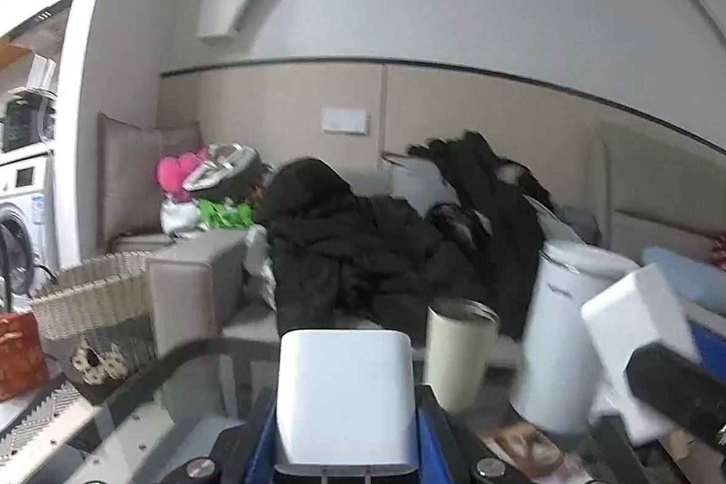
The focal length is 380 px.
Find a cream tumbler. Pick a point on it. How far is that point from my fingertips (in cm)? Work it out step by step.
Where the fingertips would meet: pixel (346, 396), depth ≈ 13.1 cm
Cream tumbler: pixel (464, 328), depth ≈ 41.5 cm
Forward = object depth - fingertip depth = 41.5 - 13.1 = 28.4 cm
Right of the fingertips ≈ 13.3 cm
Down from the fingertips ≈ 0.0 cm
Straight-line distance = sqrt(forward^2 + right^2 + down^2) = sqrt(28.4^2 + 13.3^2 + 0.0^2) = 31.4 cm
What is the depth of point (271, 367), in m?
0.594
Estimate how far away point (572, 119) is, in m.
1.257
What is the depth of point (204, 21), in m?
1.269
